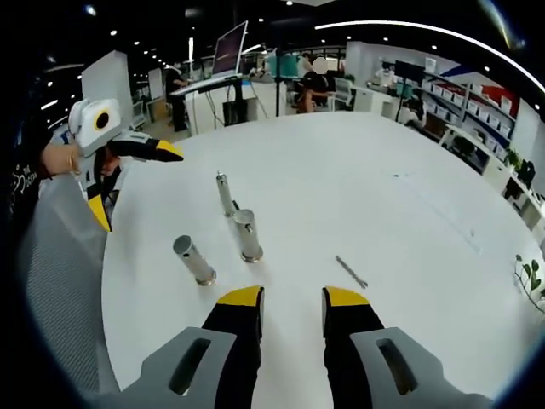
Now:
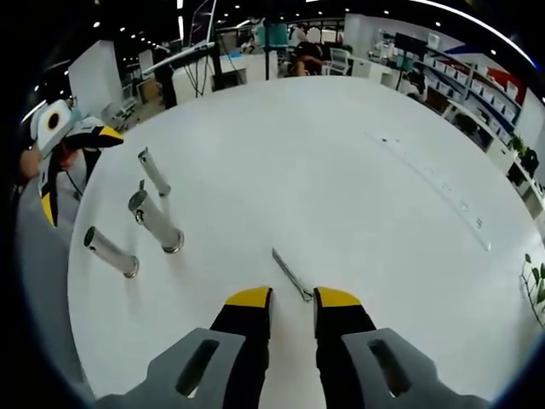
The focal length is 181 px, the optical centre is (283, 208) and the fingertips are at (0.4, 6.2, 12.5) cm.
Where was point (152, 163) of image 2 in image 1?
[227, 186]
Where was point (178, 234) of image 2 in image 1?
[259, 248]
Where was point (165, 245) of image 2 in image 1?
[250, 256]
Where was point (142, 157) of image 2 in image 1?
[220, 180]
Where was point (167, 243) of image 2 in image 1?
[252, 254]
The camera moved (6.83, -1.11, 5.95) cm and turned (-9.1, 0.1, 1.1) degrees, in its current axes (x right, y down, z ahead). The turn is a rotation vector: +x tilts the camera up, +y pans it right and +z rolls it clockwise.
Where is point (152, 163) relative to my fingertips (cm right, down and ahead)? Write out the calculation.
Match in image 1: (227, 186)
Lens distortion: too large to triangulate
Depth by eye ~ 15.0 cm
Right of the camera ~ -14.0 cm
Down from the camera ~ -4.8 cm
Offset = (right, down, depth) - fingertips = (-14.0, -4.8, 15.0) - (0.4, 6.2, 12.5) = (-14.4, -11.0, 2.5) cm
Is that point where the fingertips would close? no
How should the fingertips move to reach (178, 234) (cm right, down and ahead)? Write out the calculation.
Match in image 1: (259, 248)
Lens distortion: too large to triangulate
Depth by eye ~ 14.8 cm
Right of the camera ~ -9.9 cm
Down from the camera ~ 2.5 cm
Offset = (right, down, depth) - fingertips = (-9.9, 2.5, 14.8) - (0.4, 6.2, 12.5) = (-10.3, -3.7, 2.3) cm
Is that point where the fingertips would close? no
